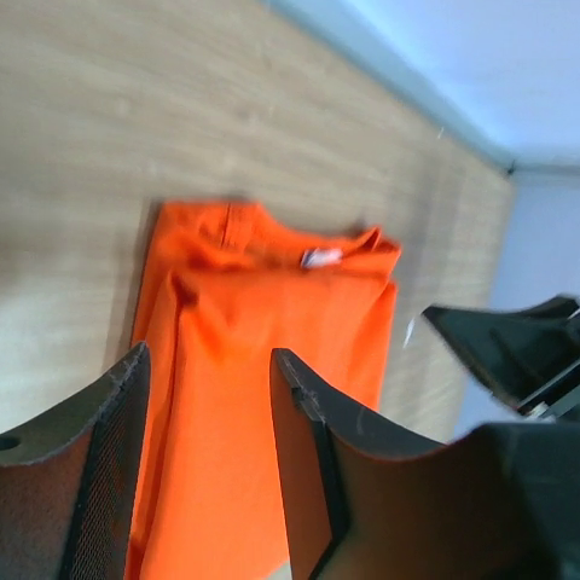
How far is the shirt at pixel (259,326) from where the fingertips are in centimeters? Tell me briefly.

About 9.2 cm straight-line.

